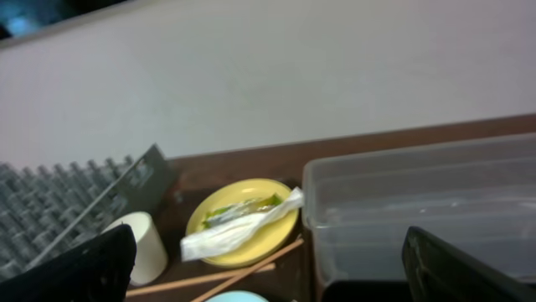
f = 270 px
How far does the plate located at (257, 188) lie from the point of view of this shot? That's 20.2 inches.
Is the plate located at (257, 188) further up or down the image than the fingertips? In the image, the plate located at (257, 188) appears further up.
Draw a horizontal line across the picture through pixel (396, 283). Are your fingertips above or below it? In the picture, the fingertips are above pixel (396, 283).
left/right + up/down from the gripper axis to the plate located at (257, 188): Move the gripper 0.7 inches to the left and 8.2 inches down.
